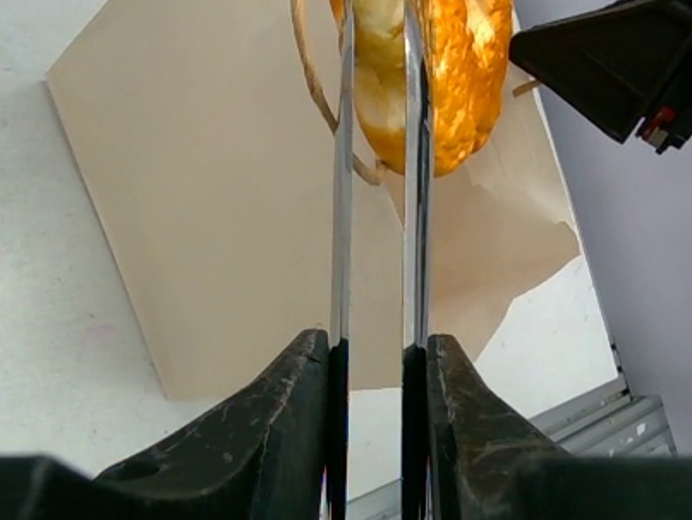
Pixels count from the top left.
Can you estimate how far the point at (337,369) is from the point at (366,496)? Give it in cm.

Roughly 48.7 centimeters in a straight line.

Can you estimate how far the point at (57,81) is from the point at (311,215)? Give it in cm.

Roughly 26.8 centimeters in a straight line.

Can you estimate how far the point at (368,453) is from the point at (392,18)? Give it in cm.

Roughly 46.8 centimeters in a straight line.

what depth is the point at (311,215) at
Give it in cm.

The point at (311,215) sits about 34.0 centimeters away.

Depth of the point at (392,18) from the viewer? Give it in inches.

It's roughly 8.0 inches from the lens.

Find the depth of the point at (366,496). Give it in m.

It's roughly 0.592 meters from the lens.

